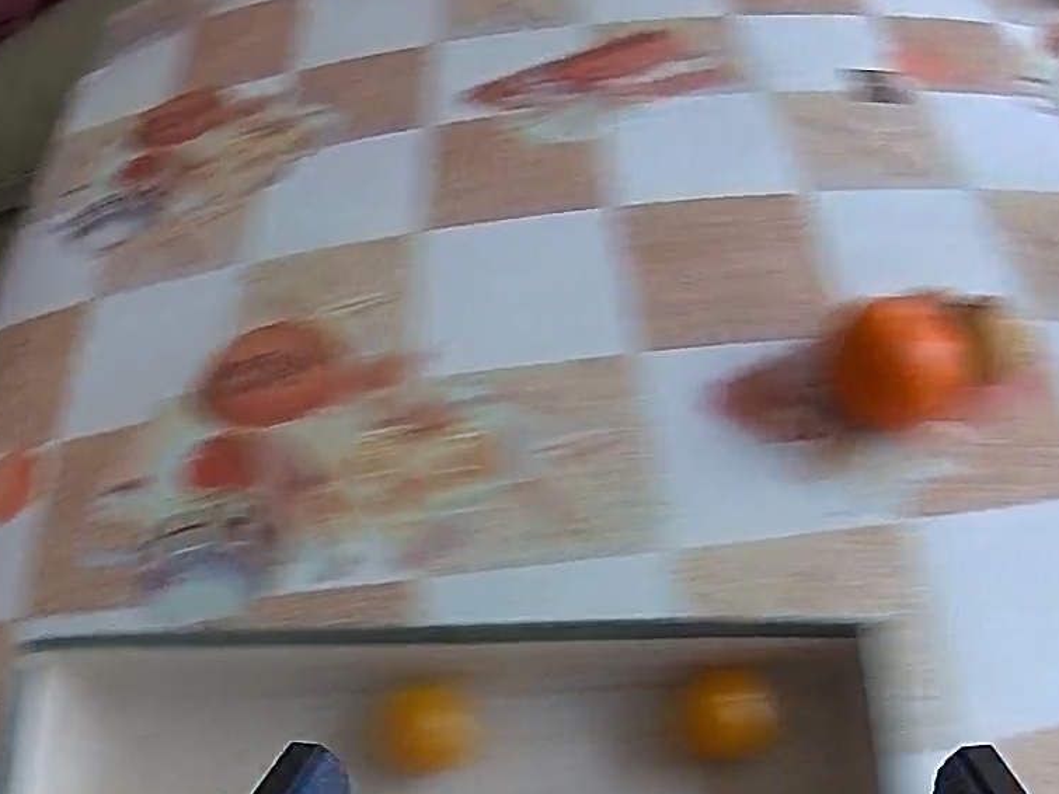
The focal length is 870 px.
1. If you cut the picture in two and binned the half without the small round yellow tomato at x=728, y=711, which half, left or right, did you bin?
Left
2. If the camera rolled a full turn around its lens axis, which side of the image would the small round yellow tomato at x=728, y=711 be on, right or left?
Right
